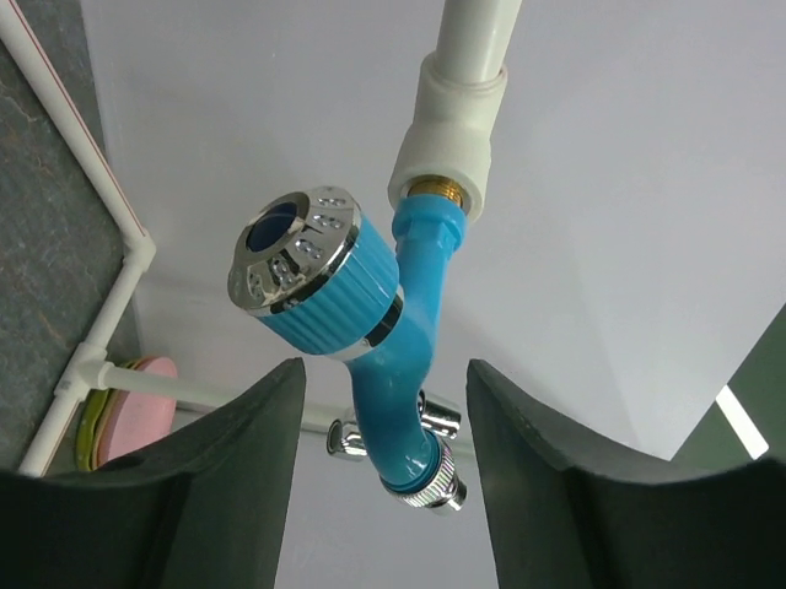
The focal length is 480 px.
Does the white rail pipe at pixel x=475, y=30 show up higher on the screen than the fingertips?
Yes

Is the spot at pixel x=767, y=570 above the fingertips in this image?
No

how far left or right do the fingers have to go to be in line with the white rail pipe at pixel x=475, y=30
Right 1.3 inches

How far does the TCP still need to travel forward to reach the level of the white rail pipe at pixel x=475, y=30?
Around 3.8 inches

